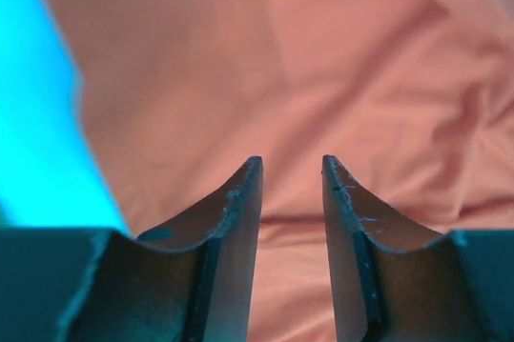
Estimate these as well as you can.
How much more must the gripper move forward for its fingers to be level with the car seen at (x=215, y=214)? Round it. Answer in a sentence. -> The camera can't see the car from here.
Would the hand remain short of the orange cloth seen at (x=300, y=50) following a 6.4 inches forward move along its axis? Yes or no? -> No
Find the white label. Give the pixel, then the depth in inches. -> This photo doesn't show any white label.
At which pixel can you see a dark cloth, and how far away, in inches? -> I can't answer that: there isn't a dark cloth in the photo.
